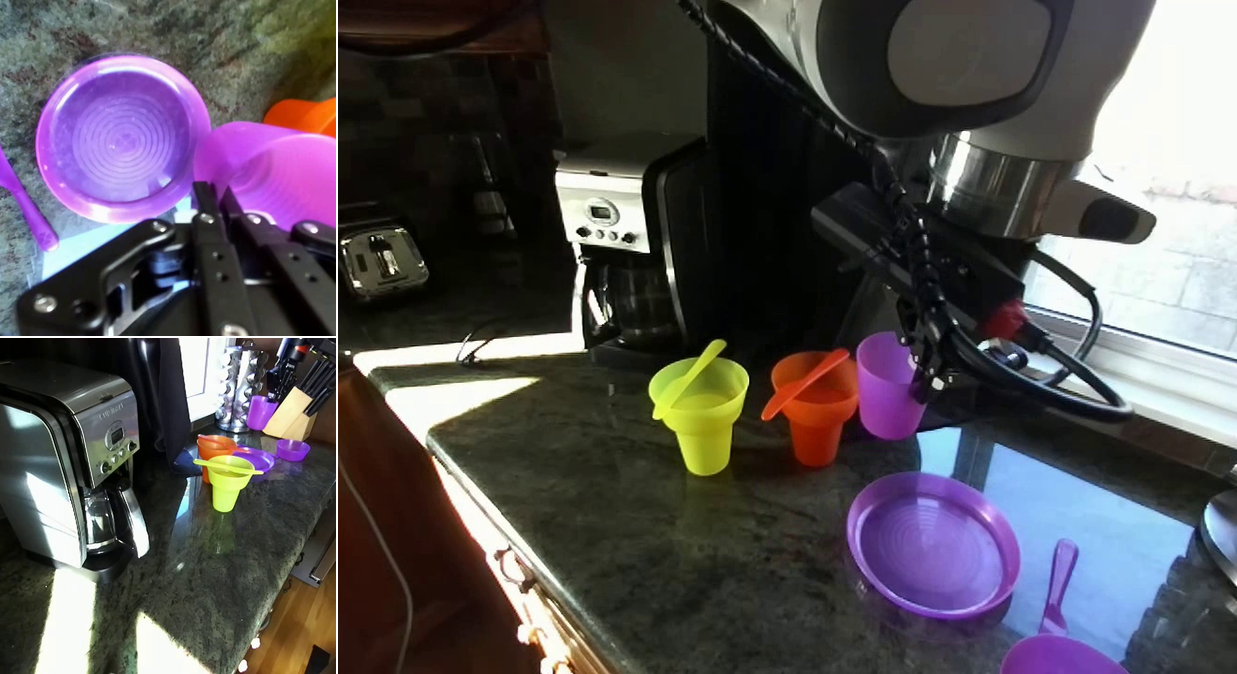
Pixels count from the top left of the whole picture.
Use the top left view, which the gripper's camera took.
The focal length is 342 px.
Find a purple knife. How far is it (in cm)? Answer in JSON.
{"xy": [16, 192], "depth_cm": 37.0}
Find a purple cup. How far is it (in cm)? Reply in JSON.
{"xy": [302, 172], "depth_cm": 20.0}
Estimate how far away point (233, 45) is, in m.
0.363
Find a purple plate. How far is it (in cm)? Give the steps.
Position in the image: (121, 140)
Edge pixels: (92, 219), (148, 58)
Span in the image = sqrt((148 - 92)^2 + (219 - 58)^2) = 170 px
True span: about 18.5 cm
Depth = focal length * true span / span in the image = 342 * 18.5 / 170 = 37.2 cm
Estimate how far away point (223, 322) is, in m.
0.071
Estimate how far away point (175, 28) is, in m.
0.343
